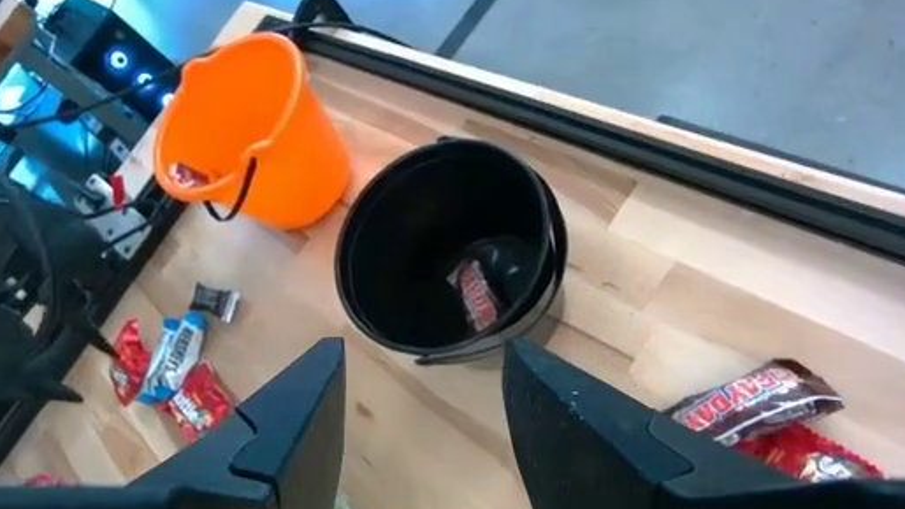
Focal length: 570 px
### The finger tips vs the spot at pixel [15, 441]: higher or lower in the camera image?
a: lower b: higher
b

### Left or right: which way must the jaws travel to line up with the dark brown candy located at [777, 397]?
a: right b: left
a

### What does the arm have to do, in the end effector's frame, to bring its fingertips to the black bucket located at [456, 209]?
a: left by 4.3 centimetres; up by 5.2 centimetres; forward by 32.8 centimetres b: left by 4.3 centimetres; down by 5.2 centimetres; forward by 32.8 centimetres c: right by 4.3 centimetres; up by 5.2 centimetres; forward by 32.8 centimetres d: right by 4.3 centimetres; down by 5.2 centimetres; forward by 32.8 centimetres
d

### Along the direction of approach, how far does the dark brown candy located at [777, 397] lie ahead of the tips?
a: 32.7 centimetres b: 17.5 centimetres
b

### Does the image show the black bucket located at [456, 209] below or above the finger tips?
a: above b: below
a

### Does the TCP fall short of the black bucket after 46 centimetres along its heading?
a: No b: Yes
a

